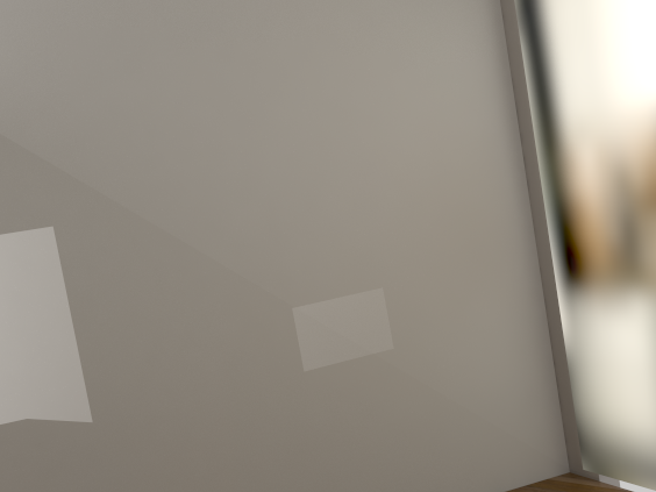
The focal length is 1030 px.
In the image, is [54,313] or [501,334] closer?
[54,313]

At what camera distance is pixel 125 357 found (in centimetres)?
444

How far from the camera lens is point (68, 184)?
172 inches

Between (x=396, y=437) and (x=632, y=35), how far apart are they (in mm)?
2116

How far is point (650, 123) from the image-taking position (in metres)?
4.24

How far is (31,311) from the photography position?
430 centimetres

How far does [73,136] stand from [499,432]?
2479 mm

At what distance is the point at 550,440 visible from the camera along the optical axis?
205 inches

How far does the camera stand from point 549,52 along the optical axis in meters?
4.82

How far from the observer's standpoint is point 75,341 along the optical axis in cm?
436

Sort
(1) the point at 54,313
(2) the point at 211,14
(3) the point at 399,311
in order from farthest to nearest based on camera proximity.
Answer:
(3) the point at 399,311 → (2) the point at 211,14 → (1) the point at 54,313

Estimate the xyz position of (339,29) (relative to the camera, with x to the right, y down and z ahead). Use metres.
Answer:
(0.05, -1.01, 4.84)

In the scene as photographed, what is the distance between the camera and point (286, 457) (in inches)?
185

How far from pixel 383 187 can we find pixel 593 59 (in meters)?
1.12

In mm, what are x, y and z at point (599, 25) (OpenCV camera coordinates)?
(1173, -954, 4449)

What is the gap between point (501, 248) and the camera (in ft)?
16.9

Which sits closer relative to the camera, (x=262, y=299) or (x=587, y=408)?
(x=262, y=299)

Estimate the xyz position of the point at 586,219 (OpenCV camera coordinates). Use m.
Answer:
(1.20, -0.12, 4.75)

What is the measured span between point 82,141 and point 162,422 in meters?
1.25

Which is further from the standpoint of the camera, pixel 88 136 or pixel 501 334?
pixel 501 334

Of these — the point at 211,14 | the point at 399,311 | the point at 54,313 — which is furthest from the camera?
the point at 399,311

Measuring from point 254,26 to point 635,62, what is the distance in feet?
5.51

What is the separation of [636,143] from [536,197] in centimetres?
86
